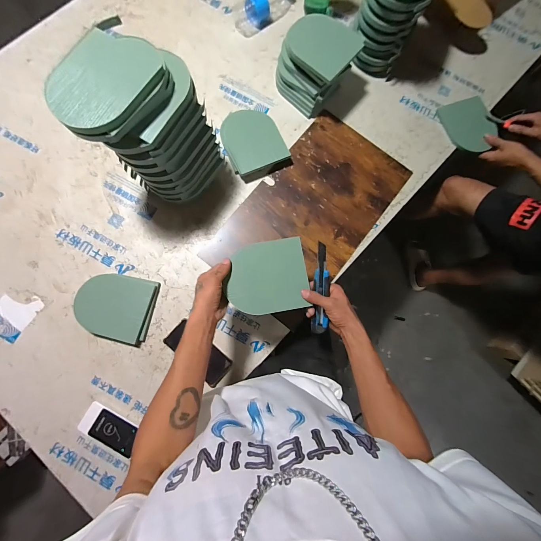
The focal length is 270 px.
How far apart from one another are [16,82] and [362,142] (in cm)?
100.6

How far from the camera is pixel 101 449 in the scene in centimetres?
61.7

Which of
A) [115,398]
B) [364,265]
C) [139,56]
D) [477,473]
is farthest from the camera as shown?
[364,265]

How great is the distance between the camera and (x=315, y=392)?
0.509m

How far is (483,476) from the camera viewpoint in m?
0.280

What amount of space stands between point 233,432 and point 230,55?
0.983 m

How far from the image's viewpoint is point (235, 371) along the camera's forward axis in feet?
2.156

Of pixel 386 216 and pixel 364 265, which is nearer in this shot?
pixel 386 216

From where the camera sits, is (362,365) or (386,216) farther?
(386,216)

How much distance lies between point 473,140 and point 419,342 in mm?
1329

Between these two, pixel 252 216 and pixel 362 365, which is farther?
pixel 252 216

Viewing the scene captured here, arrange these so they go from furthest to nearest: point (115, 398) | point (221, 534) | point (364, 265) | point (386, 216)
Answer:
1. point (364, 265)
2. point (386, 216)
3. point (115, 398)
4. point (221, 534)

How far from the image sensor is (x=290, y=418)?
1.075 ft

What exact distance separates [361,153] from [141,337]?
2.584 ft

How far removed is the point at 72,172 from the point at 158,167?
1.200 feet

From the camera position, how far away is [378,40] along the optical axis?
73.2 centimetres

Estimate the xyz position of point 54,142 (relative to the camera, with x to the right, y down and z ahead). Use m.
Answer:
(-0.592, -0.350, 0.734)

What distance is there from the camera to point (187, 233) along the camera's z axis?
2.355 ft

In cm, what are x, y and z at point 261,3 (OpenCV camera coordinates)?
(-2.6, -78.2, 78.3)

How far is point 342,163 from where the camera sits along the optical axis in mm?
766

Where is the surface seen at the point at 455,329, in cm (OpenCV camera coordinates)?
(112.4, 36.0, 162.7)

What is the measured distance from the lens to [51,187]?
2.349ft

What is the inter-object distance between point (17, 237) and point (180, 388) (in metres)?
0.623
